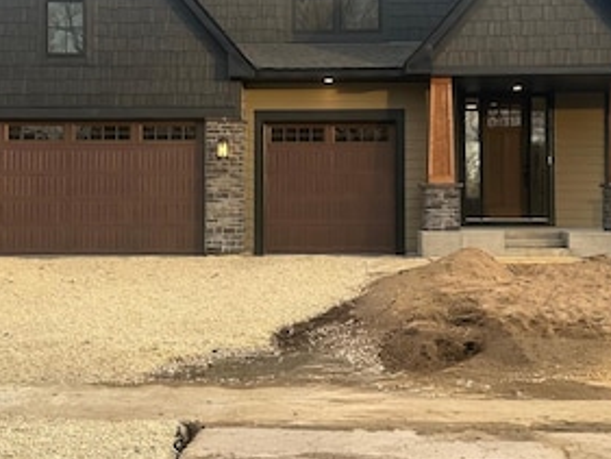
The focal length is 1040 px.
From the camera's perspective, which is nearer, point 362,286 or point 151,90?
point 362,286

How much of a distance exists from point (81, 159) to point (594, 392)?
11.7 m

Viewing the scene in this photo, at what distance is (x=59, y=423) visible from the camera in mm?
8070

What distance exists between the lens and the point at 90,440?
746 centimetres

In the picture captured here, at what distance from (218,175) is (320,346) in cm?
725

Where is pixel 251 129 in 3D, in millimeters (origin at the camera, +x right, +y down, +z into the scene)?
(-983, -1814, 18604)

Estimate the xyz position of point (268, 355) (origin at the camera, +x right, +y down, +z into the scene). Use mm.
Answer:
(-390, 1306, 11052)

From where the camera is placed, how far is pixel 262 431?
25.5 feet

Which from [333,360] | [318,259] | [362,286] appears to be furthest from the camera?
[318,259]

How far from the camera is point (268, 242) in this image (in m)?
18.8

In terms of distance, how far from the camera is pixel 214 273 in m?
16.1

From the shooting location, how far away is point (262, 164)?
1870cm

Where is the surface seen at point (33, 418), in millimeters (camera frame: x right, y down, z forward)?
(-2135, 1471, 8295)

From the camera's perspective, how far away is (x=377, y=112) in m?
18.5

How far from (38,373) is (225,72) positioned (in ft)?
29.4

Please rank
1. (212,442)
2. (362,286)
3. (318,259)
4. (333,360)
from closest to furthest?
1. (212,442)
2. (333,360)
3. (362,286)
4. (318,259)

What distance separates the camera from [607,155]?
1816cm

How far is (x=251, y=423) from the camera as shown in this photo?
317 inches

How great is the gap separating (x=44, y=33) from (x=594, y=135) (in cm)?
1036

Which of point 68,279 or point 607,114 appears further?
point 607,114

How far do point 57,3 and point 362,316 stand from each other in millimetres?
9204

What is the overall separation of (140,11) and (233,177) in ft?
11.1

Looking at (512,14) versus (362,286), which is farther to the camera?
(512,14)
